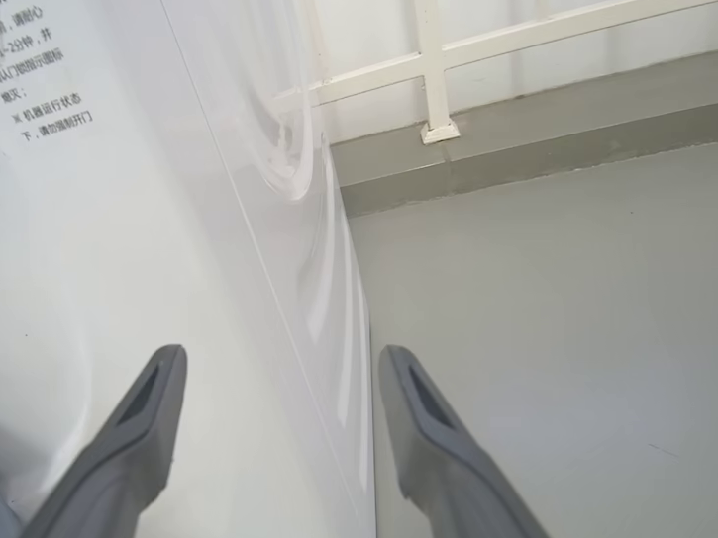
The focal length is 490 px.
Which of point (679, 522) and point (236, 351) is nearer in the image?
point (236, 351)

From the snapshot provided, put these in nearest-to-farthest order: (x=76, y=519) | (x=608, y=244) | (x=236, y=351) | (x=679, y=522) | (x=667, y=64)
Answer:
(x=76, y=519)
(x=236, y=351)
(x=679, y=522)
(x=608, y=244)
(x=667, y=64)

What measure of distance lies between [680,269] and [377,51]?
1.813ft

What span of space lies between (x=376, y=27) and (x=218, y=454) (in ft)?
2.571

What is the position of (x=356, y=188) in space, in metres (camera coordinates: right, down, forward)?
(-0.008, -0.145, 0.899)

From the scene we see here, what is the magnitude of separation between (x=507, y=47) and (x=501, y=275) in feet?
1.315

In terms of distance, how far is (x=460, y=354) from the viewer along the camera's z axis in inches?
24.51

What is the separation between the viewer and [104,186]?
158 millimetres

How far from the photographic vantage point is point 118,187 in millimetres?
158

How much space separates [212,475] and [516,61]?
926 millimetres

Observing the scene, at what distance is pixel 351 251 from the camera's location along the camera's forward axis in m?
0.608

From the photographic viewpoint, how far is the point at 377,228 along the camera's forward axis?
35.27 inches

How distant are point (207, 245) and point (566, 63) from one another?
0.970m

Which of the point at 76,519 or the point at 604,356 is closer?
the point at 76,519

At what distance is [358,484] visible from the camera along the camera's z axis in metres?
0.386

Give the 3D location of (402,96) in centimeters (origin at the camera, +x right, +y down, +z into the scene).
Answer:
(7.7, -32.1, 94.2)

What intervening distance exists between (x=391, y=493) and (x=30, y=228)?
419 millimetres

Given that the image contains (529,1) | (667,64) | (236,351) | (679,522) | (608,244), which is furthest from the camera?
(667,64)

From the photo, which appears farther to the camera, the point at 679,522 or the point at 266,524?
the point at 679,522

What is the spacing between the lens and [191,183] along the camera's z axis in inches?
6.69

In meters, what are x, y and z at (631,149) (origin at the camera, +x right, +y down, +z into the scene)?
(0.434, -0.193, 0.877)

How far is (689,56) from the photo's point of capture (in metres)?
0.982

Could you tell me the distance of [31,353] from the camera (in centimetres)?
23.4
